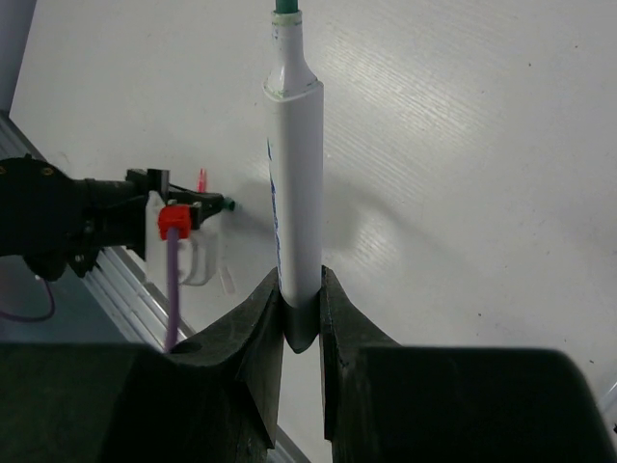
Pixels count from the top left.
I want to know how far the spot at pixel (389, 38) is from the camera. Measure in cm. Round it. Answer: about 34 cm
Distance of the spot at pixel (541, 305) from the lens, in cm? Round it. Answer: about 29 cm
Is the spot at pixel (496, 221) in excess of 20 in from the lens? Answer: nope
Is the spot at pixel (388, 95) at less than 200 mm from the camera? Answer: nope
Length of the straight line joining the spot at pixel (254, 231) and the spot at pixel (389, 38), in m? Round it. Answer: about 0.24 m
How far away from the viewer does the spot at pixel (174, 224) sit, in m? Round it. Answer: about 0.25 m
